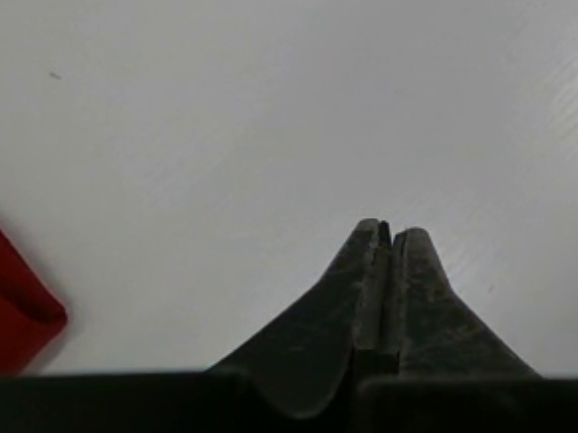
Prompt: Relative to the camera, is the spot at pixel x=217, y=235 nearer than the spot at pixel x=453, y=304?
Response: No

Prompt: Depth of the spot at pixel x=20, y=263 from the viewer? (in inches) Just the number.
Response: 15

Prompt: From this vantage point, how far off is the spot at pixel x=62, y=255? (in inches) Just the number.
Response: 15

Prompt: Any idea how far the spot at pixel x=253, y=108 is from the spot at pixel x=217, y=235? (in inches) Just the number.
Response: 2

